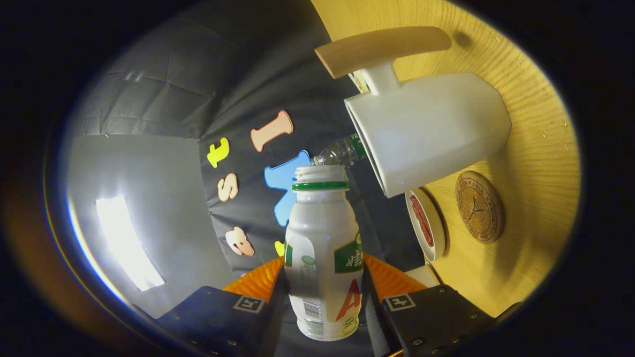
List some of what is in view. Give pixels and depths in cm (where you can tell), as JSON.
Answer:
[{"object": "round cork coaster", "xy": [478, 207]}, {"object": "white cup", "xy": [429, 129], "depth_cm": 6.5}, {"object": "white juice bottle", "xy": [323, 253], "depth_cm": 9.1}, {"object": "bright light panel", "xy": [127, 243]}, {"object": "clear plastic bottle", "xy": [339, 152]}, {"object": "wooden handle", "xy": [381, 48]}]

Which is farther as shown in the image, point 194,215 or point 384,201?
point 194,215

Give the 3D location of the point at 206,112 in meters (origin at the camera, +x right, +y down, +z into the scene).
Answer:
(-0.767, -0.523, 0.951)

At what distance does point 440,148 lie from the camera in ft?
0.216

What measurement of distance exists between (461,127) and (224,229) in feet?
4.518

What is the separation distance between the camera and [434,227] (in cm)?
21.0

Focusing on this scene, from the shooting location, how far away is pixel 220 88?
80.2 cm

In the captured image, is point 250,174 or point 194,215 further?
point 194,215

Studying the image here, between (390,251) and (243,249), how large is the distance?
918 mm

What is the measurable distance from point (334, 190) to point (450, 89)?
0.309 feet

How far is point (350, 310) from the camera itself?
0.090 metres

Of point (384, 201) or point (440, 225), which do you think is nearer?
point (440, 225)

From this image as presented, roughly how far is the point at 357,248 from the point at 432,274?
1.359 feet

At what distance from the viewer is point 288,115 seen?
92.5 centimetres

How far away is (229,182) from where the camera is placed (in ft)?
3.604

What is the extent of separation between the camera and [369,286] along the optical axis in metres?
0.084

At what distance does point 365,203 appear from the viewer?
732 millimetres

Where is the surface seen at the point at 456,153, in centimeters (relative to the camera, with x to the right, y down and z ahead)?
(6.7, -1.5, 6.5)
